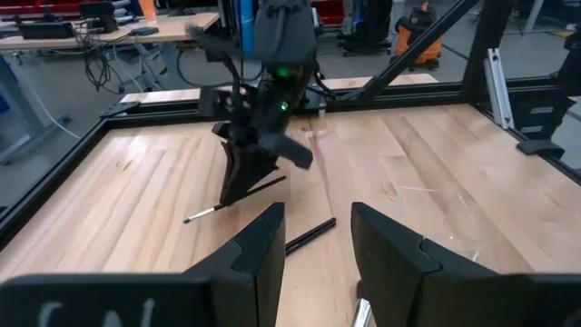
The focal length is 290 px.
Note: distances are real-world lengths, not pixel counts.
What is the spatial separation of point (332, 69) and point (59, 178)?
9.806ft

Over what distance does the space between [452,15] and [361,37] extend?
10.954 ft

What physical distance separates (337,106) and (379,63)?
2.98m

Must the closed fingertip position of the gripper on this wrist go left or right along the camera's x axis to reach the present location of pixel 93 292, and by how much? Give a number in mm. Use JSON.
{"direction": "left", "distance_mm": 34}

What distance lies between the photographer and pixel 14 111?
2175 mm

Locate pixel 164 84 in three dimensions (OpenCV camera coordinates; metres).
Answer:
(-1.032, -0.661, 2.358)

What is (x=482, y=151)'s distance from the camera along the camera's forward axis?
466mm

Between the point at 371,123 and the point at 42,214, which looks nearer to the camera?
the point at 42,214

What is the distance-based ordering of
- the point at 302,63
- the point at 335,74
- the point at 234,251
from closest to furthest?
the point at 234,251 < the point at 302,63 < the point at 335,74

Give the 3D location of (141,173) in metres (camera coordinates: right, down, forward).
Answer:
(-0.234, 0.011, 0.452)

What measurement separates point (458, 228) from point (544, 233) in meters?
0.09

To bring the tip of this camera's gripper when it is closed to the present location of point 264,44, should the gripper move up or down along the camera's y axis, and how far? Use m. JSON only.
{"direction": "up", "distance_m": 0.136}

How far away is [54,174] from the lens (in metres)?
0.43

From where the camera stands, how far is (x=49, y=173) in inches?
17.25

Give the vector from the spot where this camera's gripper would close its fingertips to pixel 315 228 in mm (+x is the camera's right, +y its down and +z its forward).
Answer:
(16, 53, 233)

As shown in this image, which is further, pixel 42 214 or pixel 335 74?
pixel 335 74

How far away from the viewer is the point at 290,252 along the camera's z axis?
0.32 m

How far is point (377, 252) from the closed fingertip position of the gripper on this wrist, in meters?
0.03

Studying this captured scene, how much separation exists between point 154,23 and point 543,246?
214.6cm

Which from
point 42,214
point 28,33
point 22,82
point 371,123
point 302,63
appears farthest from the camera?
point 22,82

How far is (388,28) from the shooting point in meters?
3.54

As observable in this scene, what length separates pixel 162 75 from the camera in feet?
7.91

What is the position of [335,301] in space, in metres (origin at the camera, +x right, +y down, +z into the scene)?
(0.040, 0.126, 0.275)

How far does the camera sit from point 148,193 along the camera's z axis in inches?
16.26

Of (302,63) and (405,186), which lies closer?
(302,63)

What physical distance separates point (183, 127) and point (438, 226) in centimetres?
46.6

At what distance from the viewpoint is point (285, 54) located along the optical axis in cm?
28.1
